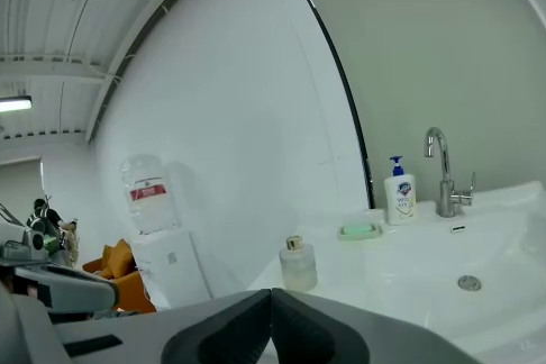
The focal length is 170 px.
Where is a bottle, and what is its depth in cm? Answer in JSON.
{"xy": [297, 264], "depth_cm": 29.0}
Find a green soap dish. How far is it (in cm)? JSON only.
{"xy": [358, 230], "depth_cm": 47.5}
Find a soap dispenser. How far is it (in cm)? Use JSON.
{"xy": [398, 193], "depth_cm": 42.1}
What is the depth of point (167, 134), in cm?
99.4
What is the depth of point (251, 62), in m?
0.64
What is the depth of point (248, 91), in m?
0.67
